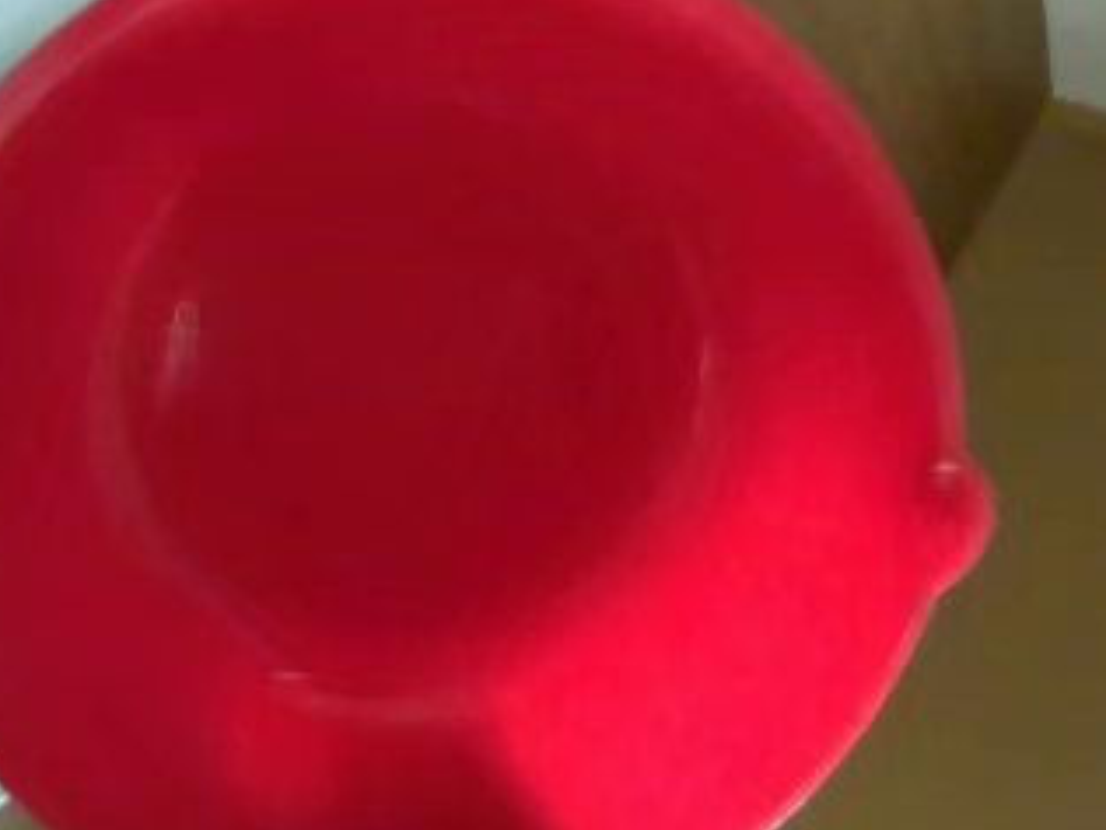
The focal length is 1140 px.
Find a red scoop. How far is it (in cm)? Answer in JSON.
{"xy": [411, 509], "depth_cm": 9.5}
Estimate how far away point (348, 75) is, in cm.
7.9
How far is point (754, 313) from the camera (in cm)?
8.5
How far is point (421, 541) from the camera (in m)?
0.095
